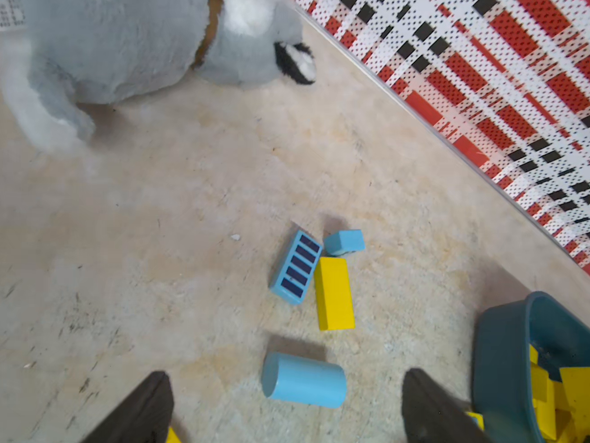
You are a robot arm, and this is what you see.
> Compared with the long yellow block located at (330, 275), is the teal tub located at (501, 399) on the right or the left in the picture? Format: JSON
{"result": "right"}
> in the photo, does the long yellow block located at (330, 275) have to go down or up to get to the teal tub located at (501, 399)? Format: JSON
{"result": "down"}
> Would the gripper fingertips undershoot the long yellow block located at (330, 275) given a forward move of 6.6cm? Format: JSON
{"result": true}
